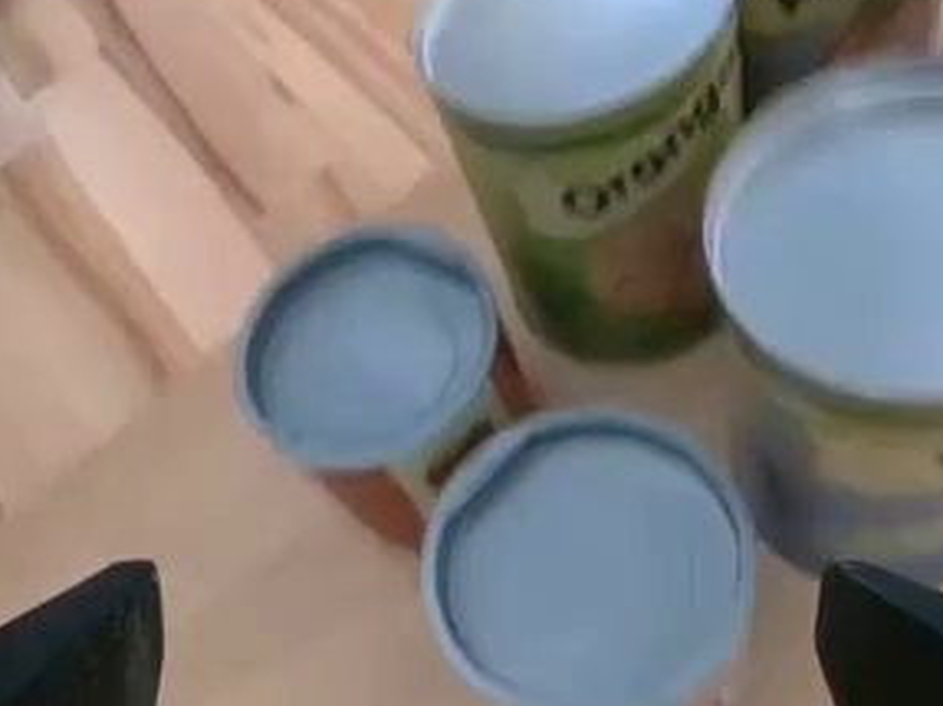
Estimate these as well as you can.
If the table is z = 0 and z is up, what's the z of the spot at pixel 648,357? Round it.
Around 5 centimeters.

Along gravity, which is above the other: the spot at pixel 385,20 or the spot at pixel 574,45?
The spot at pixel 574,45.

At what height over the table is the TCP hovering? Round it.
Around 20 centimeters.

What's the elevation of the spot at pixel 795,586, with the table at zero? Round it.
Around 4 centimeters.

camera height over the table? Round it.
Around 30 centimeters.

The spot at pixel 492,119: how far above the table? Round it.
Around 14 centimeters.

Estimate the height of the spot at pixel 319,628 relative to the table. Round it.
Around 4 centimeters.

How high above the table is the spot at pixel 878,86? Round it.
Around 14 centimeters.

